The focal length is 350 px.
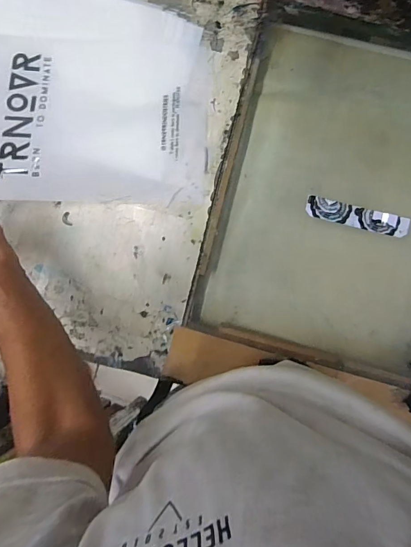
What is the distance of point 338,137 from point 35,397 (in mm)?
513

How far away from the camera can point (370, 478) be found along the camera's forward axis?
0.838ft

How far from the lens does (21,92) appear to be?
518mm

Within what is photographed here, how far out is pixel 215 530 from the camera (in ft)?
0.75

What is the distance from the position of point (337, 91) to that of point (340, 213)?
0.652 ft

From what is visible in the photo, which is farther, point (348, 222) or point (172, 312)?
point (172, 312)

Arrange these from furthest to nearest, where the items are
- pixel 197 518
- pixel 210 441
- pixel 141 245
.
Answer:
pixel 141 245 > pixel 210 441 > pixel 197 518

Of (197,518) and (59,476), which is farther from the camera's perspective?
(59,476)

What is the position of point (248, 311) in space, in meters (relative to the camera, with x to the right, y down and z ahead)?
(0.075, 0.052, 0.592)

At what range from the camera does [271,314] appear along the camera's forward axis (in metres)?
0.59

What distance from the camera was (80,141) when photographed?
53.1 centimetres

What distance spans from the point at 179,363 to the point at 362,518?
0.38 metres

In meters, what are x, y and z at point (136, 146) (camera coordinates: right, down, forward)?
(-0.102, -0.200, 0.533)

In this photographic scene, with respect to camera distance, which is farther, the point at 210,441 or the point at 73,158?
the point at 73,158

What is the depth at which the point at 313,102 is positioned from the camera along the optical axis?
1.683 feet

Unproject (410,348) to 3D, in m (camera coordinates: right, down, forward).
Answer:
(0.319, 0.108, 0.537)

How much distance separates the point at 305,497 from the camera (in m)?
0.24

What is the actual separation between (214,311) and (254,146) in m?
0.28

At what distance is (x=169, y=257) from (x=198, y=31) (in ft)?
1.16

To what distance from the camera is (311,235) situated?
0.56m

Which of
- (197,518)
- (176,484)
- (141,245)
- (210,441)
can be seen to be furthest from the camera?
(141,245)

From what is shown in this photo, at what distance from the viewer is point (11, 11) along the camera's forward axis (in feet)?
1.66
